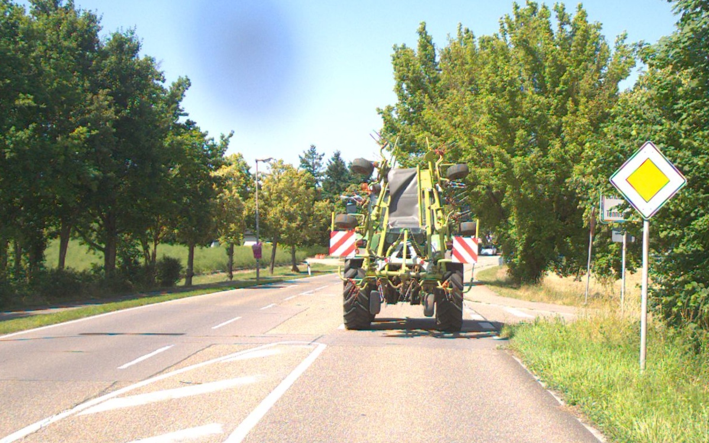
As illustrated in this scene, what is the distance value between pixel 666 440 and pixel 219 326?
13.0 metres

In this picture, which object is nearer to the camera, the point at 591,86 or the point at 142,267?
the point at 591,86

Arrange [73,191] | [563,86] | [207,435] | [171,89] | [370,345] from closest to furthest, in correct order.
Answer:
[207,435], [370,345], [73,191], [563,86], [171,89]

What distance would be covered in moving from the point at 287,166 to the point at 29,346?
203 feet

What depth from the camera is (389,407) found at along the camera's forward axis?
9345 millimetres

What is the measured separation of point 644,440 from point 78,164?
95.0ft

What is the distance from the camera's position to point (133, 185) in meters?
40.6

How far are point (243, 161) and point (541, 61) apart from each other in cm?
2863

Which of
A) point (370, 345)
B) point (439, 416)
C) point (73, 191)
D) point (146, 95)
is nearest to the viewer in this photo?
point (439, 416)

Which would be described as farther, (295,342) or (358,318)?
(358,318)

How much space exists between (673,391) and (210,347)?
26.8 ft

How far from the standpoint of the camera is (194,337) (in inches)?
662

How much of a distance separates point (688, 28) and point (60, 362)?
9.27 meters

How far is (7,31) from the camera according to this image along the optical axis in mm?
33399

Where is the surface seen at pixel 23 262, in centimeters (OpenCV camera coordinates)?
(-1327, 159, 3939)

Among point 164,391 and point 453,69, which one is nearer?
point 164,391

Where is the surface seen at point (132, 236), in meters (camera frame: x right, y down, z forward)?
(-11.41, 0.75, 50.32)

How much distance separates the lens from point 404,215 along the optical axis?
15.8 meters

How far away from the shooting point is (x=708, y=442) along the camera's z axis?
5620 mm

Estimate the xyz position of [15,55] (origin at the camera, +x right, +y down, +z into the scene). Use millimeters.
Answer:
(-11125, -5175, 32441)

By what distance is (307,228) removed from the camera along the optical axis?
76.2 metres

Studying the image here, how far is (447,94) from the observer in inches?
1770

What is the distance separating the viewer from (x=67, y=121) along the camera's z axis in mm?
36547
